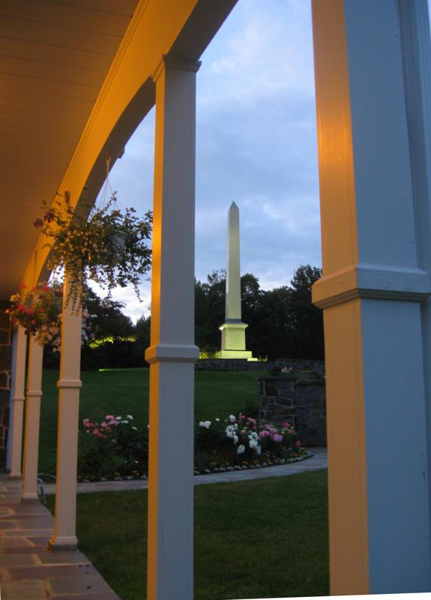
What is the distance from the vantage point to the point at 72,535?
423cm

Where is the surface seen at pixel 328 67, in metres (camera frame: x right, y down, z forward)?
(0.21, -0.43, 1.17)

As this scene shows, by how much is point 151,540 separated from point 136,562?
82.3 inches

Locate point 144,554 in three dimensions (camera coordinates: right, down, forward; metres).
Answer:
(-0.47, 1.68, 4.15)

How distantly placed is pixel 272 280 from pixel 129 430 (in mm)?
28383

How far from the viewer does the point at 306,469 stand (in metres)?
7.83

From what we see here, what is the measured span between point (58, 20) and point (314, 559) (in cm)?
339

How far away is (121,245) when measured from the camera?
319cm

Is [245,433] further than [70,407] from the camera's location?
Yes

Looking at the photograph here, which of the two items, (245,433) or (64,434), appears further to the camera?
(245,433)

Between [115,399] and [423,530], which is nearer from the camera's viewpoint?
[423,530]

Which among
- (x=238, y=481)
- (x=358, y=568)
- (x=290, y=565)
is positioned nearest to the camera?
(x=358, y=568)

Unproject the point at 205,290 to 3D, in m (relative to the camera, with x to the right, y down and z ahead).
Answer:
(-0.58, -0.52, 34.62)

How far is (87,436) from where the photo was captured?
28.4 feet

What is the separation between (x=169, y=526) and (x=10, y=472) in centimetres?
727

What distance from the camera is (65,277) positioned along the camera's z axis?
163 inches

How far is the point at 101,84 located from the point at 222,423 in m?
6.52

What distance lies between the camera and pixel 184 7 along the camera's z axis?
210 centimetres

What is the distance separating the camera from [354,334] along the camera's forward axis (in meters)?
1.06

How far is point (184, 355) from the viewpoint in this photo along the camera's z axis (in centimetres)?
214

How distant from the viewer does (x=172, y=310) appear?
7.21ft

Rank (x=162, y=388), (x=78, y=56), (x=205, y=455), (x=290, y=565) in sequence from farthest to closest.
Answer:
(x=205, y=455)
(x=290, y=565)
(x=78, y=56)
(x=162, y=388)

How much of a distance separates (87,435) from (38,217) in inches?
165
